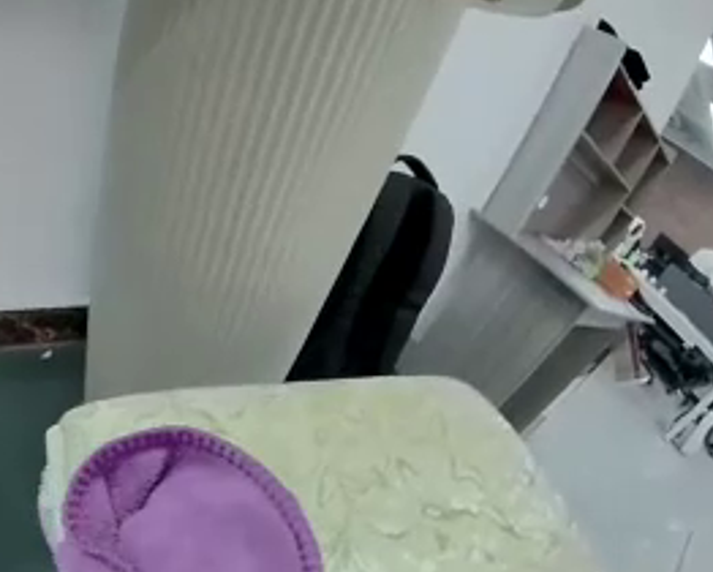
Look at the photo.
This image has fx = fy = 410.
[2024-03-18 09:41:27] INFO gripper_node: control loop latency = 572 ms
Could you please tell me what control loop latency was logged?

The logged control loop latency was 572 ms.

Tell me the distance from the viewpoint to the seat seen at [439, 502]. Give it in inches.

about 8.5in

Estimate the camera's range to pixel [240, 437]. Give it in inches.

about 7.4in

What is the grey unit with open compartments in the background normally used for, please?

It is normally used for storing or displaying things on its shelves.

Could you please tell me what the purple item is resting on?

The purple item is resting on a pale yellow-green surface with a wrinkled texture.

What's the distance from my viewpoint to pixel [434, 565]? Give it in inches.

about 7.0in

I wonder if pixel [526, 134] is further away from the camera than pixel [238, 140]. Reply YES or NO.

YES

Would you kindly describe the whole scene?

The photo shows a tilted view of an indoor space that looks like an office, with pale walls and a light floor. A purple item lies on a pale yellow-green surface in the foreground, with a large ribbed beige panel and a black bag-like object behind it. Further back on the right are grey shelves and a cluttered desk area.

